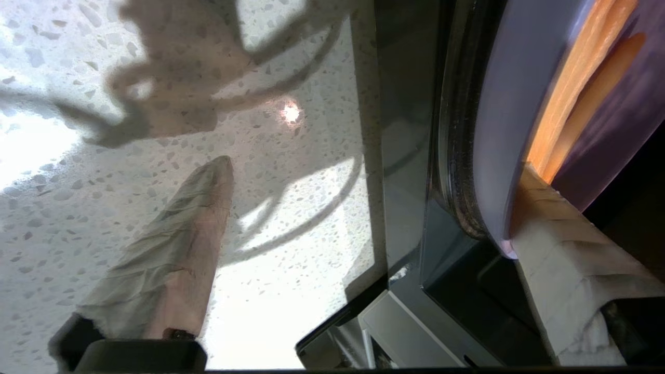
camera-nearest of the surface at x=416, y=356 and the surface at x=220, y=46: the surface at x=220, y=46
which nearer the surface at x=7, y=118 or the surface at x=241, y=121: the surface at x=7, y=118
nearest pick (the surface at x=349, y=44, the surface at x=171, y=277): the surface at x=171, y=277
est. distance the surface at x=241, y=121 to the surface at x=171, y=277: 7.8 centimetres
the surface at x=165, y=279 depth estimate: 7.8 centimetres
